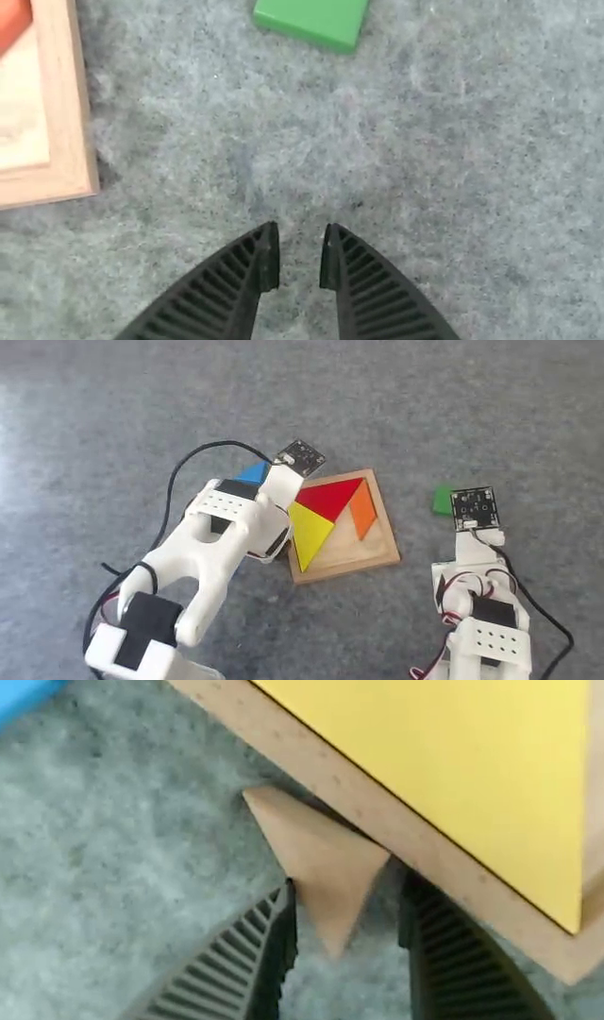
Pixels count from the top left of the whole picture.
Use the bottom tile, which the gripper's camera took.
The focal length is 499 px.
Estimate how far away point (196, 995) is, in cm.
8.7
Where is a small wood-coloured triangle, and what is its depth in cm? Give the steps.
Position in the image: (319, 854)
Edges: (286, 875), (360, 836)
Size in the image = sqrt((360 - 286)^2 + (875 - 836)^2) = 84 px
Physical size: about 2.1 cm
Distance = focal length * physical size / size in the image = 499 * 2.1 / 84 = 12.5 cm
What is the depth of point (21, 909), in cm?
13.0
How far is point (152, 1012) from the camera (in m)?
0.083
